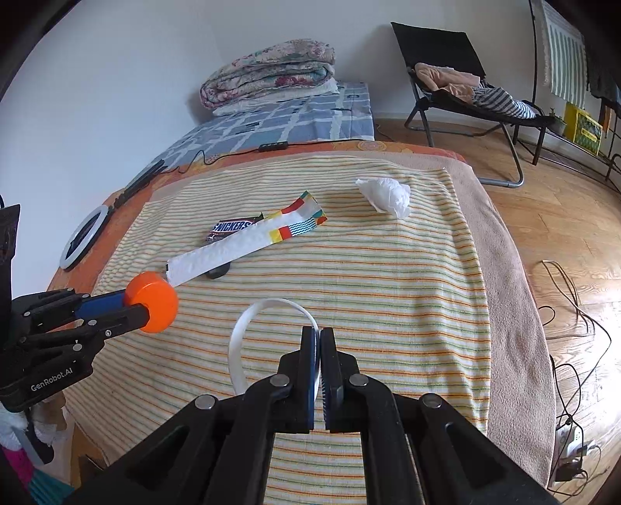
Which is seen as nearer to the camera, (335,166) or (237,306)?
(237,306)

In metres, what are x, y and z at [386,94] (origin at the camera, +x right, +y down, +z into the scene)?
(0.495, -1.167, 1.219)

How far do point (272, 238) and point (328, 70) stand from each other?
1.100 m

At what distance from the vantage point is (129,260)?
314 mm

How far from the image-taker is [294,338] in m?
0.199

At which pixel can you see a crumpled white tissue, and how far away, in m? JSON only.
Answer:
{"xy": [386, 196], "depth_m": 0.244}

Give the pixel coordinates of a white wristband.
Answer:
(248, 334)

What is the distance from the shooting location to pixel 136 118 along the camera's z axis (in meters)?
0.689

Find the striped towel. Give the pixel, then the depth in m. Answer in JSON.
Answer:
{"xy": [388, 272], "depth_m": 0.225}

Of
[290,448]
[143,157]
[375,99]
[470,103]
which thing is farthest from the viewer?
[375,99]

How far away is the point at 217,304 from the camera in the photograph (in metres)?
0.232

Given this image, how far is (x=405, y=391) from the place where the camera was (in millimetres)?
154

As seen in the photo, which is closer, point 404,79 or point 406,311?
point 406,311

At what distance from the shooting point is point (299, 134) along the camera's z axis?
575 mm

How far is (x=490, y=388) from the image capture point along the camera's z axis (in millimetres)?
140

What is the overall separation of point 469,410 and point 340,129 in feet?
2.096

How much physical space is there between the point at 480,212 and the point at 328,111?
25.27 inches

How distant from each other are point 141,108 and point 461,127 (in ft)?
6.156

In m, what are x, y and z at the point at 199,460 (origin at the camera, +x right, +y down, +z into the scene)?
(-0.029, 0.049, 0.042)

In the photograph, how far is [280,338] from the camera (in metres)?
0.200
